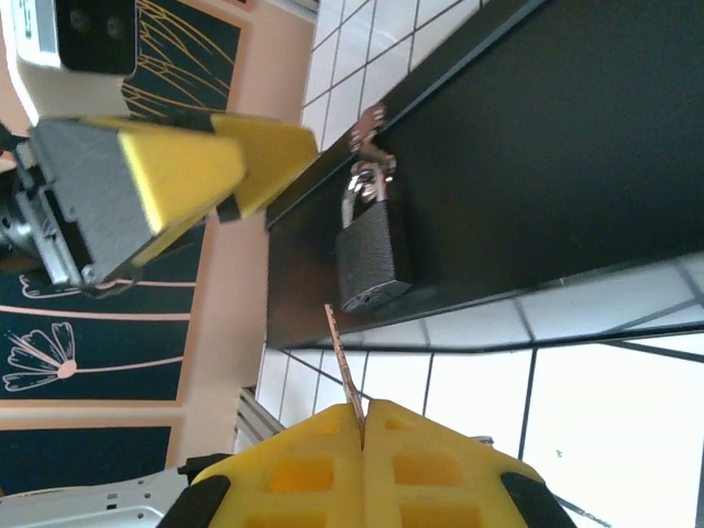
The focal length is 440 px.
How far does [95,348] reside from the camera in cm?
66.7

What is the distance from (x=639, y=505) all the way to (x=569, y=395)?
0.210 ft

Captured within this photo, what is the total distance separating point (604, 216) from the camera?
0.300 feet

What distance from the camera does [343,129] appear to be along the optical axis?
596 millimetres

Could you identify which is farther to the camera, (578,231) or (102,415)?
(102,415)

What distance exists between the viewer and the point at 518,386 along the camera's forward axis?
0.982 feet

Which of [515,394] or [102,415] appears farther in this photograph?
[102,415]

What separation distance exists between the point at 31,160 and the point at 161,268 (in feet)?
1.88

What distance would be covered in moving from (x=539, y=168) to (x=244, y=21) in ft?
2.68

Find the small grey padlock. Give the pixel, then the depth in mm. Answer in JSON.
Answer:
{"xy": [372, 260], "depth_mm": 139}

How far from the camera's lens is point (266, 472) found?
0.07m

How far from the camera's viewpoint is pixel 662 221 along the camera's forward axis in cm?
8.2

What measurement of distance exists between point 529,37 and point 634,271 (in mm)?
66

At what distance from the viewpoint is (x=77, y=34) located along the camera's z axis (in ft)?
0.59

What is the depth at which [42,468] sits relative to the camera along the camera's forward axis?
2.092 feet

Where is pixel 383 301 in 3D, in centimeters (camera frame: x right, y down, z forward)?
(1.1, 1.1, 14.7)

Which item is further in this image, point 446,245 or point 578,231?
point 446,245

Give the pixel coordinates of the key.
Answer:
(343, 363)

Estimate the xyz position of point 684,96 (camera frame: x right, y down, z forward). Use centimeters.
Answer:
(6.3, -3.3, 8.2)
